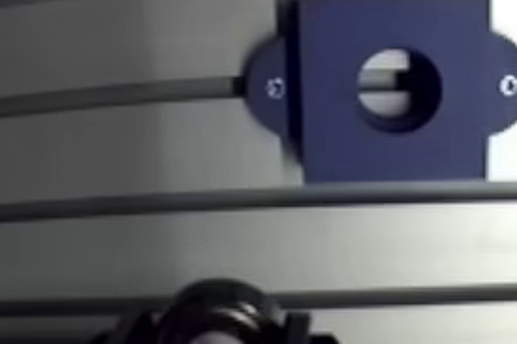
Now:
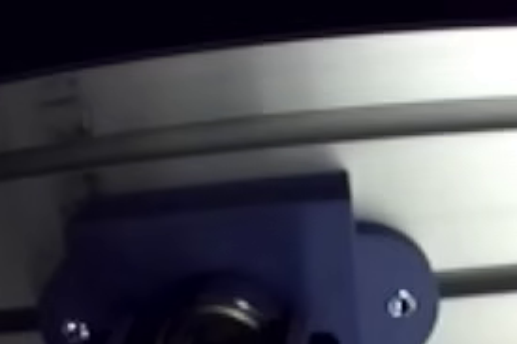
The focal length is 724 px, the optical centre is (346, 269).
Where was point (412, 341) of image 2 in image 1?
[513, 114]
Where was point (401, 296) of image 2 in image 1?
[509, 78]
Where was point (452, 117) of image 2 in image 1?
out of view
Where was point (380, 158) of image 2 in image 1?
out of view
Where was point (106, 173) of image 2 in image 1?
out of view
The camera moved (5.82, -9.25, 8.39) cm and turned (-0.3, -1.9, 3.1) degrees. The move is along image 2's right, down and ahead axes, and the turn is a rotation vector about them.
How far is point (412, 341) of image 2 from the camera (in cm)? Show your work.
Same point in image 1: (513, 114)
Lens distortion: too large to triangulate
Depth by eye ≈ 20.4 cm
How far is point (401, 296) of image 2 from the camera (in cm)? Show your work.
Same point in image 1: (509, 78)
Lens distortion: too large to triangulate
Depth by eye ≈ 19.9 cm
